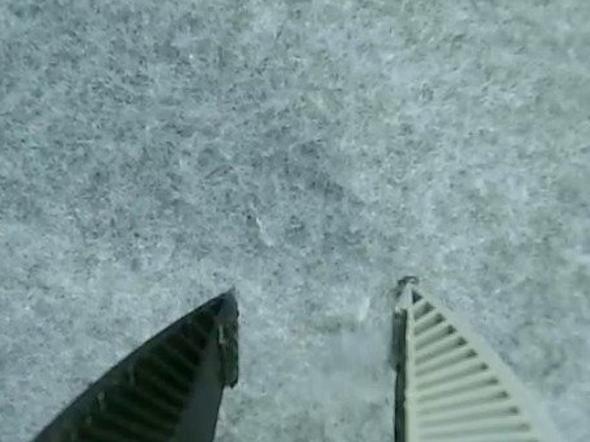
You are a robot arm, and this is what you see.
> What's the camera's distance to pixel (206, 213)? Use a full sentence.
Looking through the camera, pixel (206, 213) is about 14.0 cm away.
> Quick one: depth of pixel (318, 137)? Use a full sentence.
Seen from the camera, pixel (318, 137) lies at a depth of 13.6 cm.
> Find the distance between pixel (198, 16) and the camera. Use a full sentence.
Pixel (198, 16) lies at roughly 13.3 cm from the camera.
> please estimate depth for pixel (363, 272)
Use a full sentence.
Pixel (363, 272) has a depth from the camera of 14.1 cm.
